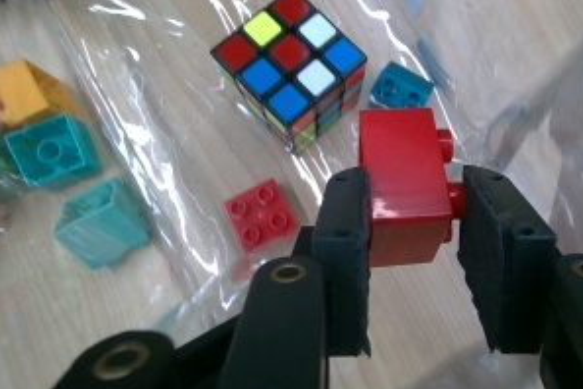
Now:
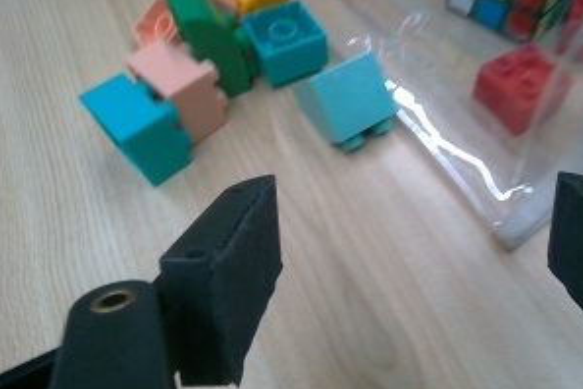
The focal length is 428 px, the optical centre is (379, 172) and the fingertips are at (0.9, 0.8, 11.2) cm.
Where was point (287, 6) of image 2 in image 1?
[54, 123]
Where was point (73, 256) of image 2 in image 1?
out of view
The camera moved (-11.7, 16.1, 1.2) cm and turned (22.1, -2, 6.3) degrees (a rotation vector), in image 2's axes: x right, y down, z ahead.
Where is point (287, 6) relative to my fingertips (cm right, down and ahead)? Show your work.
In image 1: (54, 123)
Lens distortion: small
Without the rotation = (54, 123) rotated by (-22.1, 2, -6.3) degrees = (68, 327)
Disparity in y = 327 - 6 = 321 px
Pixels from centre = 327 - 172 = 155 px
Depth = (focal length * move down - pixels from centre * move ahead) / disparity = (428 * 16.1 - 155 * 1.2) / 321 = (6890.8 - 186) / 321 = 6704.8 / 321 = 20.9 cm
Right of the camera = (x - centre x) * depth / focal length = (287 - 379) * 20.9 / 428 = -4.5 cm
Down from the camera = (y - centre y) * depth / focal length = (6 - 172) * 20.9 / 428 = -8.1 cm
Offset = (right, down, depth) - fingertips = (-4.5, -8.1, 20.9) - (0.9, 0.8, 11.2) = (-5.4, -8.9, 9.7) cm
Between the fingers? no
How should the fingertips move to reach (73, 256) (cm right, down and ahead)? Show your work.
In image 1: out of view, so can't triangulate
Depth: about 16.0 cm
Right of the camera: about -11.6 cm
Down from the camera: about 3.2 cm
Offset = (right, down, depth) - fingertips = (-11.6, 3.2, 16.0) - (0.9, 0.8, 11.2) = (-12.5, 2.4, 4.8) cm
Between the fingers? no
